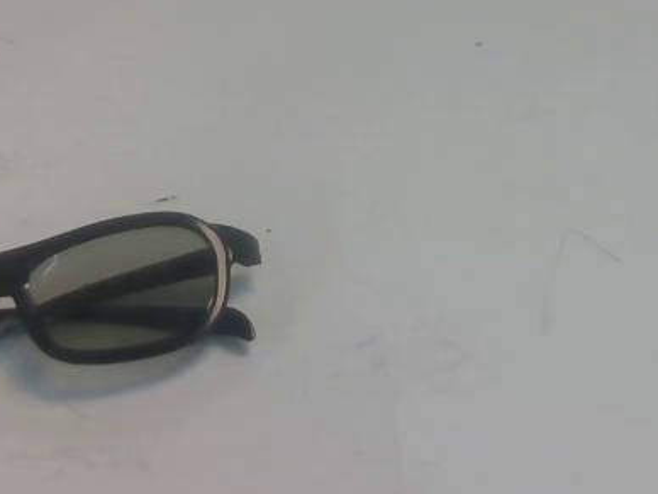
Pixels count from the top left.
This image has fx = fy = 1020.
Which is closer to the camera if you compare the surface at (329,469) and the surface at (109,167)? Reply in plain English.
It's the surface at (329,469).
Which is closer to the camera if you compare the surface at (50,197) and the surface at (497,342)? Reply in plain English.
It's the surface at (497,342).
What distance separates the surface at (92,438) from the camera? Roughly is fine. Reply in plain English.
Roughly 0.29 meters.
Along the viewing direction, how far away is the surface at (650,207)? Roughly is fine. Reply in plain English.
Roughly 0.32 meters.
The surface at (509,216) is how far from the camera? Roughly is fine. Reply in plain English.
Depth: 0.33 meters.
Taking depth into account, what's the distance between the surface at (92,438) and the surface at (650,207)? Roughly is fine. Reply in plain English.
Roughly 0.18 meters in a straight line.
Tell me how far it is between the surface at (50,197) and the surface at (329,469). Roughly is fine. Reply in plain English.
The distance is about 0.16 meters.
